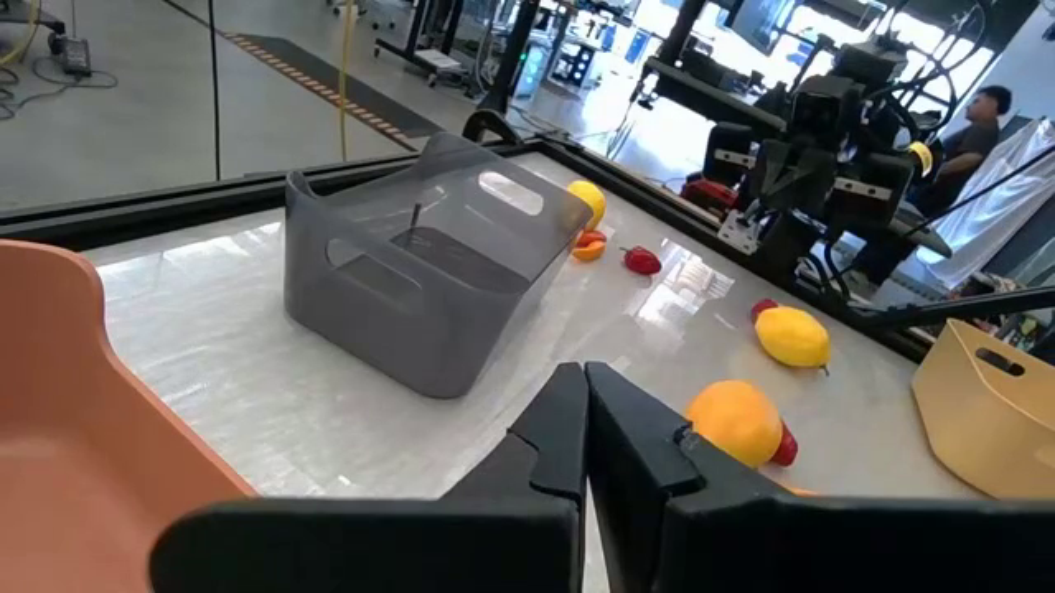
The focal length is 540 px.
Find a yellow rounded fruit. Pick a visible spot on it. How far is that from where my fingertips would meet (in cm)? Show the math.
Where the fingertips would meet: at (581, 395), depth ~ 11.0 cm
Yellow rounded fruit: at (793, 335), depth ~ 49.0 cm
Ahead = object depth - fingertip depth = 49.0 - 11.0 = 38.0 cm
Right of the fingertips ~ 23.1 cm
Down from the fingertips ~ 1.2 cm
Total distance = sqrt(ahead**2 + right**2 + down**2) = sqrt(38.0**2 + 23.1**2 + 1.2**2) = 44.5 cm
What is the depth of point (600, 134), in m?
3.679
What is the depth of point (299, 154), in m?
2.480
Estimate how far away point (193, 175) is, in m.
2.000
